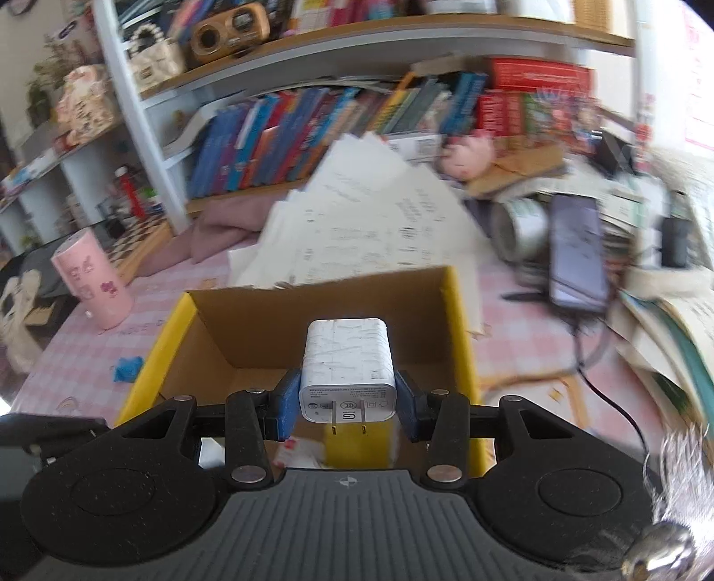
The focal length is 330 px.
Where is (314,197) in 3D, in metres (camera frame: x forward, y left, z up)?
(0.527, 0.052, 0.165)

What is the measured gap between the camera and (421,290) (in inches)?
10.13

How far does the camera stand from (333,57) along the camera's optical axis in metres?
0.588

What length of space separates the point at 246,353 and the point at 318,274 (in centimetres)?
16.3

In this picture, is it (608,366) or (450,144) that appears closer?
(608,366)

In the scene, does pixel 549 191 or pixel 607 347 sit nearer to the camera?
pixel 607 347

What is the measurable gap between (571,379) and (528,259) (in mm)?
169

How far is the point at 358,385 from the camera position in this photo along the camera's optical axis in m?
0.120

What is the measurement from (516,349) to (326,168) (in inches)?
15.79

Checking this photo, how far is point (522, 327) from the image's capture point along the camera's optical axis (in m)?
0.330

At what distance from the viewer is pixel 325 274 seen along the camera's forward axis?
1.486 feet

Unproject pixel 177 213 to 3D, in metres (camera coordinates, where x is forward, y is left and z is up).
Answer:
(0.649, 0.370, 0.185)

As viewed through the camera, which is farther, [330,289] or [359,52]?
[359,52]

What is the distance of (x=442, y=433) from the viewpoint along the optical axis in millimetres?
71

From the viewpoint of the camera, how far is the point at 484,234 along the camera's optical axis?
1.508 feet

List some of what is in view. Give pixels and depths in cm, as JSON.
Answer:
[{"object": "bigger charger", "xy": [347, 358], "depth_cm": 13.4}]

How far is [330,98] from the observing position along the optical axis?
529mm

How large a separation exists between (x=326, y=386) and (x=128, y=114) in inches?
27.19
